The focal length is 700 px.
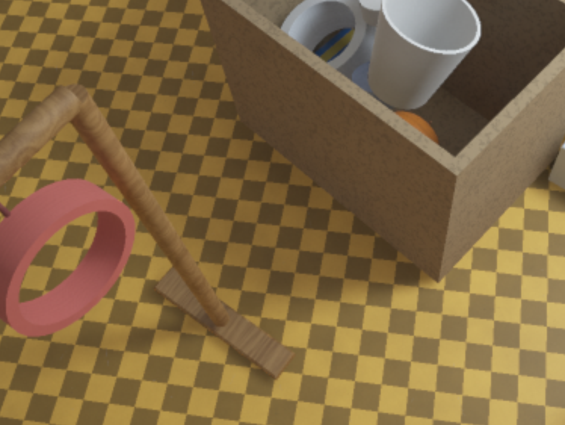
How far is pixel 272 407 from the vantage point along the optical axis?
665 mm

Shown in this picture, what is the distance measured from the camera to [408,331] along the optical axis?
67.8 centimetres

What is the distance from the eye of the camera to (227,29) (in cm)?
64.9

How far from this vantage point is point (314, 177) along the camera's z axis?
29.85 inches

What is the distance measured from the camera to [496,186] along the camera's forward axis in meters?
0.618

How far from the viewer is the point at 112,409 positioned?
2.253 ft

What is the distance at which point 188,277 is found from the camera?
22.83 inches
